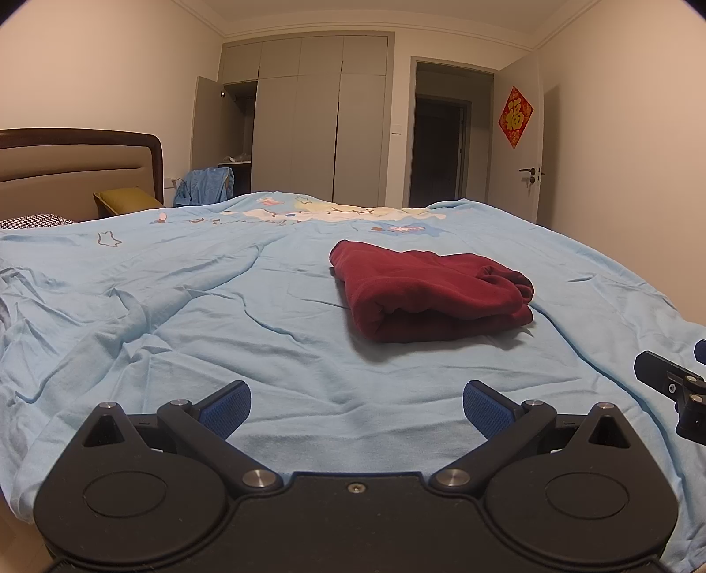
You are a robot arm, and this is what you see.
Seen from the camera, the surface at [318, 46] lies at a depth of 8 ft.
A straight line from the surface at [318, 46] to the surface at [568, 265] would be 10 ft long.
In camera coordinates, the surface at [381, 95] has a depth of 8 ft.
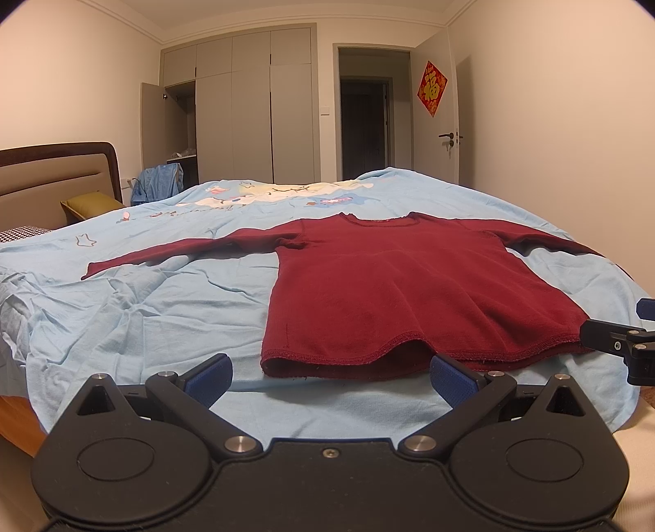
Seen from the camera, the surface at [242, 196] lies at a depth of 5 ft.
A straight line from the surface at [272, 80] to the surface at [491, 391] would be 11 ft long.
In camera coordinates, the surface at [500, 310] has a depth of 1 ft.
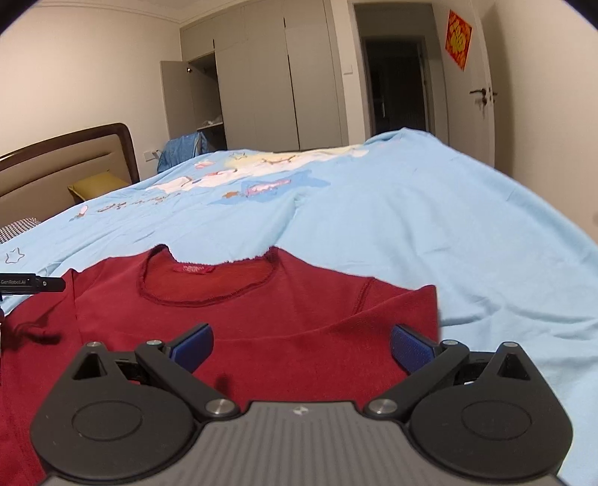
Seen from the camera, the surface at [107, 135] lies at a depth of 5 ft.
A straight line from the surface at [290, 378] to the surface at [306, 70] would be 9 ft long.
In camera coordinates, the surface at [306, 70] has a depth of 7 ft.
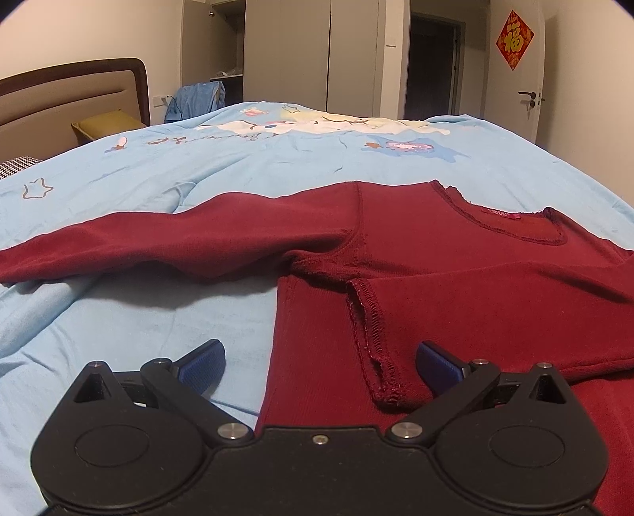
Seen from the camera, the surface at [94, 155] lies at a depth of 2 ft.
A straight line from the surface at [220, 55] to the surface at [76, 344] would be 11 ft long.
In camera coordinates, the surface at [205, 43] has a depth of 7 ft.
